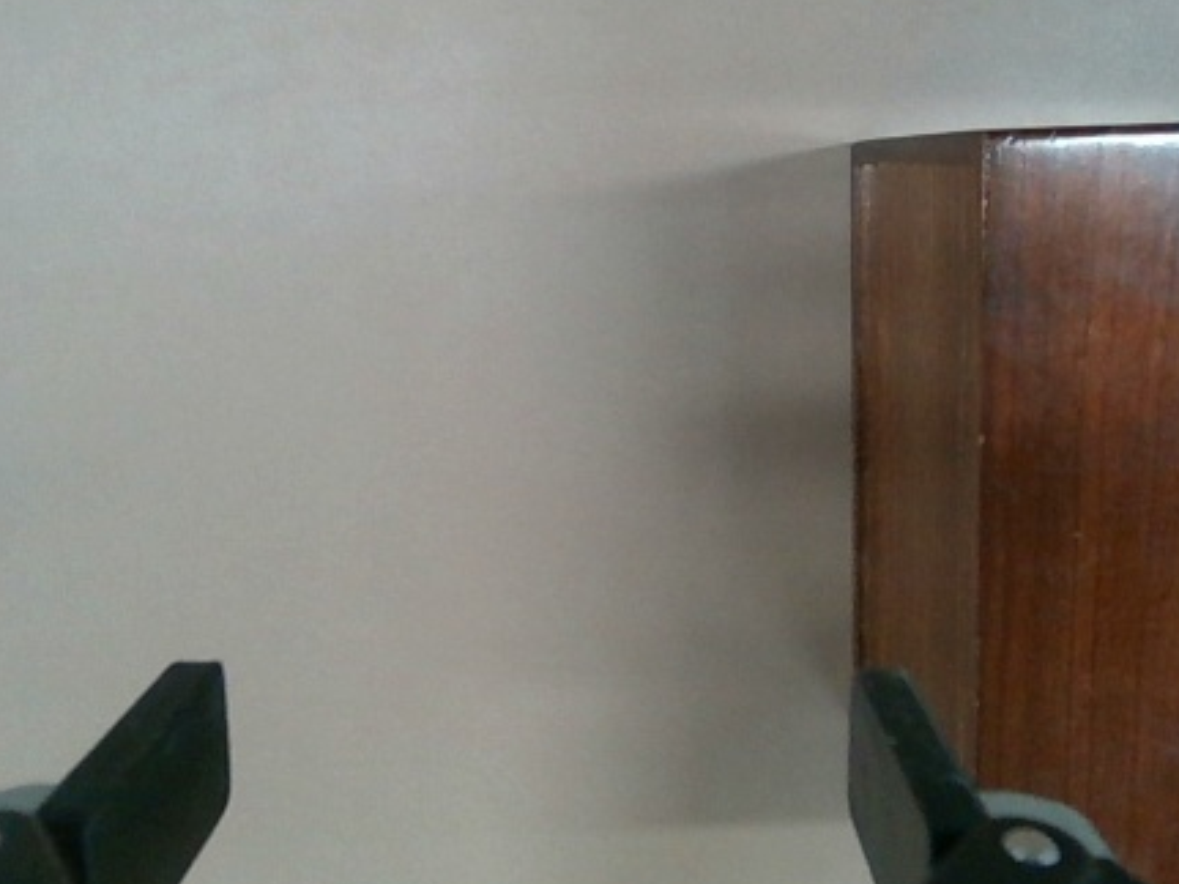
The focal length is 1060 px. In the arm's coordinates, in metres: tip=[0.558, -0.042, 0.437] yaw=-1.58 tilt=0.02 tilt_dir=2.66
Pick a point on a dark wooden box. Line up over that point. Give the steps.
Dark wooden box: pixel (1163, 381)
Where the gripper would land: (595, 349)
Offset right in the picture ≈ 0.216 m
Offset up in the picture ≈ 0.011 m, after correcting for the viewing angle (in raw pixels, the point is below the landing spot)
Picture right, in the arm's axes = (cos(yaw), sin(yaw)) = (cos(-1.58), sin(-1.58)) = (-0.009, -1.000)
Picture up, in the arm's axes = (-sin(yaw), cos(yaw)) = (1.000, -0.009)
Move = offset right × picture right + offset up × picture up = 0.216 × (-0.009, -1.000) + 0.011 × (1.000, -0.009) = (0.009, -0.216) m
Target = tip + move = (0.558, -0.042) + (0.009, -0.216) = (0.567, -0.258) m
Distance to move = √(0.009² + (-0.216)²) = 0.216 m
Already lined up (within 0.02 m)? 0.216 ≥ 0.02, so no
